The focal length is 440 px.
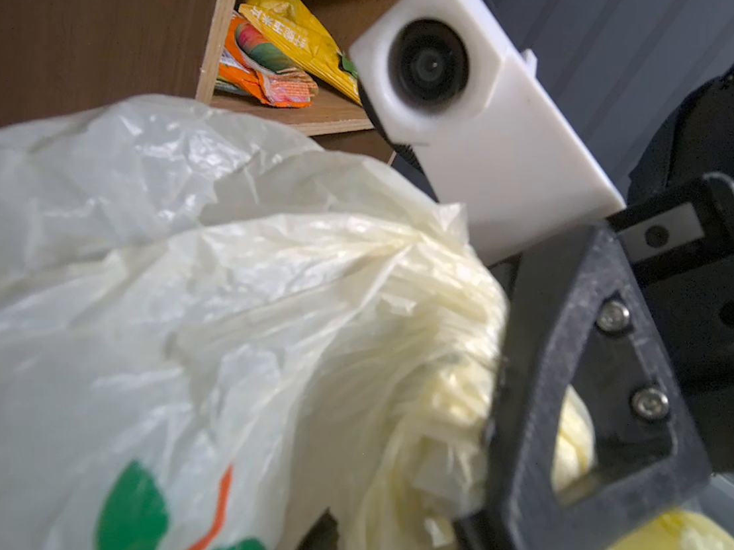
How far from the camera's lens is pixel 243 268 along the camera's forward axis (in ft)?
0.28

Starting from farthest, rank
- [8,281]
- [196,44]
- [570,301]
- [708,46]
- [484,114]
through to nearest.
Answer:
[708,46] > [196,44] > [484,114] > [570,301] > [8,281]

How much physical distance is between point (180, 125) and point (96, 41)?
0.22m

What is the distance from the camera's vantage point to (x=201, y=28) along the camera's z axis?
233 mm

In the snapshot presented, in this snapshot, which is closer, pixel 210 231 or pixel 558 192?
pixel 210 231

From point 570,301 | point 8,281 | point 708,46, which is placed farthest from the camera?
point 708,46

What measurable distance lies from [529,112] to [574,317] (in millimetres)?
53

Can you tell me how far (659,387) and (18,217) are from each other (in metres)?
0.13

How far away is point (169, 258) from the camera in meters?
0.08

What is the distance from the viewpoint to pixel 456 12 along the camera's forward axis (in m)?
0.11

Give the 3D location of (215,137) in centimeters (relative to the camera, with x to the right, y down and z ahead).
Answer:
(-3.6, -3.1, 11.1)

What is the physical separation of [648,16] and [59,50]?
53.9 centimetres

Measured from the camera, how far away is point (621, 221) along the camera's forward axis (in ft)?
0.40

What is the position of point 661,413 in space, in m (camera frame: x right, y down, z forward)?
(0.070, 0.031, 0.100)

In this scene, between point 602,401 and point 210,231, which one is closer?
point 210,231

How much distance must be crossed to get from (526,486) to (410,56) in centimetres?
9.8

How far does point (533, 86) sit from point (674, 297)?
0.217 feet

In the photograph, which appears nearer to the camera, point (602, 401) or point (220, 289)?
point (220, 289)

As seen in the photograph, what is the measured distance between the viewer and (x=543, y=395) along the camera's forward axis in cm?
8.0

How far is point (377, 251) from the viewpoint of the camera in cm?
10.3

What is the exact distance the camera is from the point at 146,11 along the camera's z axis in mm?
247

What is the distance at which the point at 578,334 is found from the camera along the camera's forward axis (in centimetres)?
9.2

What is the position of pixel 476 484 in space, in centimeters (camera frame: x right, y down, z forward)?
(1.8, 3.3, 7.1)
